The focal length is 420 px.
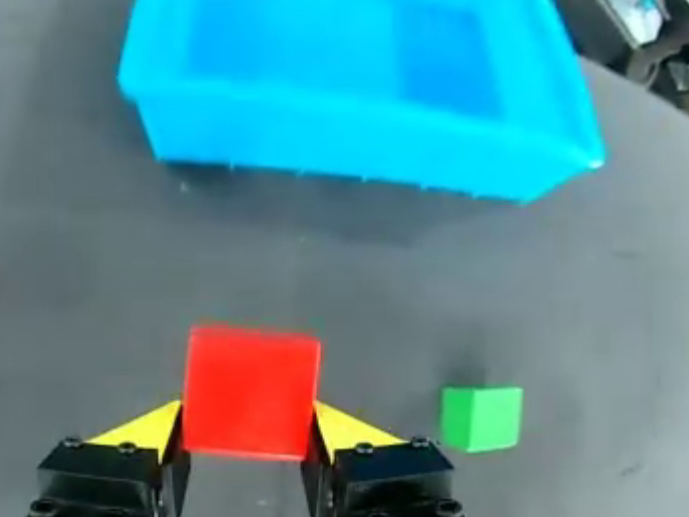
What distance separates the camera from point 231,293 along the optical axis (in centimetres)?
19.1

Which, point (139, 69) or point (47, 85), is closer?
point (139, 69)

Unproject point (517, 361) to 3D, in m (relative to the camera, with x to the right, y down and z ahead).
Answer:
(0.103, 0.059, 0.228)

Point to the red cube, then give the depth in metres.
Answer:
(249, 389), 0.101 metres

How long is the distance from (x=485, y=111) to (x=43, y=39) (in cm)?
29.3

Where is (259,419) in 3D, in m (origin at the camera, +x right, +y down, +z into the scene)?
(-0.020, 0.041, 0.101)

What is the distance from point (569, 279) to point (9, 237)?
33.1 centimetres

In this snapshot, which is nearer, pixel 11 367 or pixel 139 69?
pixel 139 69

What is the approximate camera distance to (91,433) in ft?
0.516

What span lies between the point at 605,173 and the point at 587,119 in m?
0.130

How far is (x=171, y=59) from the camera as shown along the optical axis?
6.90 inches

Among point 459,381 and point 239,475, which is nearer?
point 239,475

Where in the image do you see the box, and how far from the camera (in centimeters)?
(359,65), 24.0 centimeters

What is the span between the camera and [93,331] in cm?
16.9

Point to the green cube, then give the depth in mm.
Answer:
(483, 419), 183 mm

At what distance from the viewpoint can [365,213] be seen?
0.219 meters

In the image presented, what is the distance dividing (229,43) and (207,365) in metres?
0.197

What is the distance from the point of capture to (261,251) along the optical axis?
200 mm

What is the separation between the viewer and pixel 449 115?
0.523 feet

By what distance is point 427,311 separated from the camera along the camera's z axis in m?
0.217
